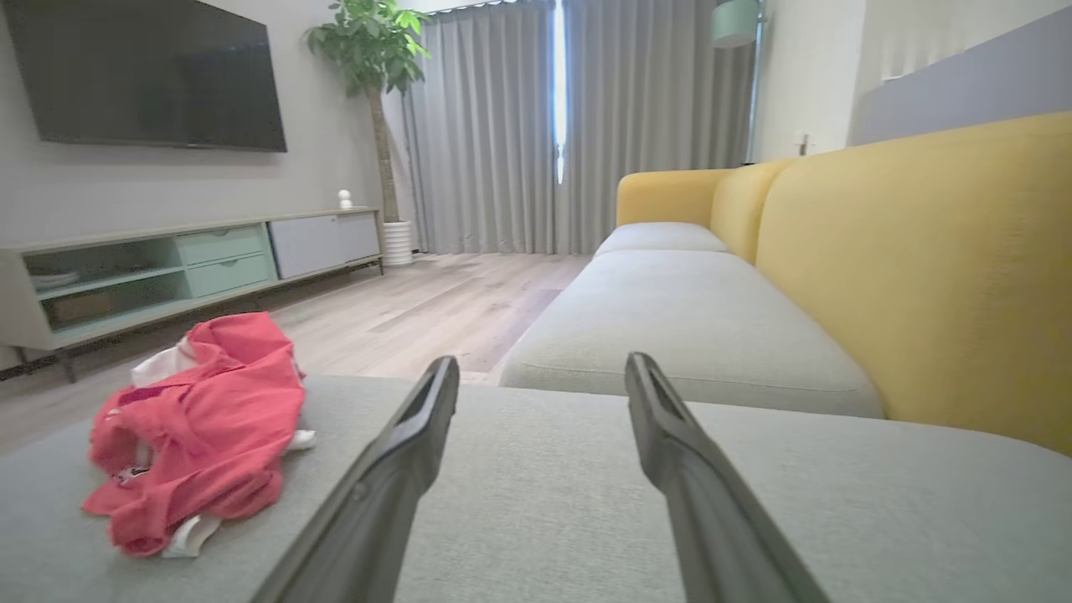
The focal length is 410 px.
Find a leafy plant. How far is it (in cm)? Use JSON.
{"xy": [366, 43], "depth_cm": 277.3}
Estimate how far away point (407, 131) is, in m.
3.795
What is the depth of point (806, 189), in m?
1.027
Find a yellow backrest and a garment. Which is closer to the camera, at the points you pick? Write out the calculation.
Yellow backrest: pixel (917, 224), depth: about 54.6 cm
Garment: pixel (213, 417), depth: about 32.6 cm
Comparison: 32.6 < 54.6
Answer: garment
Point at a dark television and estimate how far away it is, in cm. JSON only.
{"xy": [146, 69], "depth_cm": 175.7}
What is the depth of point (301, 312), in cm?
222.7
